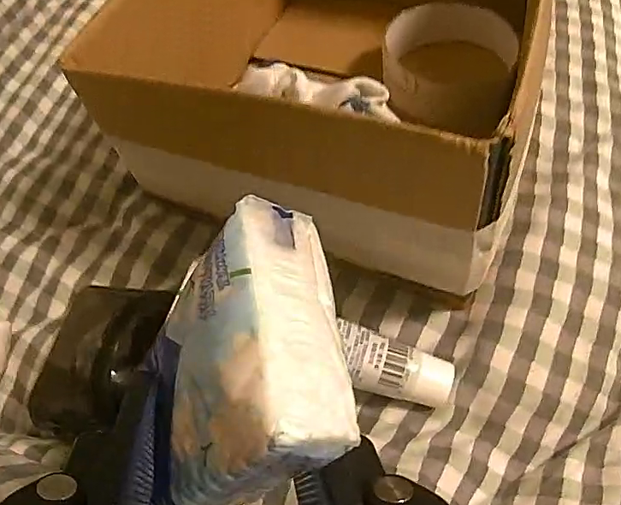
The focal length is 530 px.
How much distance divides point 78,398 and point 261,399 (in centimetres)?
14.6

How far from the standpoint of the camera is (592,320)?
216 mm

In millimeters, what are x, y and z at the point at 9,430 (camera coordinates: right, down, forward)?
(-140, 86, 211)

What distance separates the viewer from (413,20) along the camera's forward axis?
293mm

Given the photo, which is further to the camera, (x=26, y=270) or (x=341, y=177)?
(x=26, y=270)

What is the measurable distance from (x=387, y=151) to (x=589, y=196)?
0.508 ft

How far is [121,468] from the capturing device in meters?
0.076

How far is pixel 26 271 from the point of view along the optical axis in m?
0.262

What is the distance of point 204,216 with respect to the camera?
0.274 meters

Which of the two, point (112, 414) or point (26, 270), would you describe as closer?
point (112, 414)

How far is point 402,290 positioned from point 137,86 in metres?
0.142

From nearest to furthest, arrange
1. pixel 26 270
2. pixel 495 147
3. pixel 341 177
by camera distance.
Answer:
pixel 495 147, pixel 341 177, pixel 26 270

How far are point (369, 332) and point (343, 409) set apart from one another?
0.128 metres

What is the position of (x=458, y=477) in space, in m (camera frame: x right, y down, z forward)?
(0.061, 0.087, 0.190)

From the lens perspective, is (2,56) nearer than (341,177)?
No

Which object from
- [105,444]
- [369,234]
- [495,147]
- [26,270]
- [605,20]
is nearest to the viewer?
[105,444]

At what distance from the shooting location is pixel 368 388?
0.656 feet

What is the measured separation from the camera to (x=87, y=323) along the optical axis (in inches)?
8.22

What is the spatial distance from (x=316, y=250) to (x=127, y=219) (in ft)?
0.678

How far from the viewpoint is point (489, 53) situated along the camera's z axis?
0.299m

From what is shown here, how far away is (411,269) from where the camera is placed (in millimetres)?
211

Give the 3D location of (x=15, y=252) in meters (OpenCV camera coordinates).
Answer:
(-0.166, 0.000, 0.267)
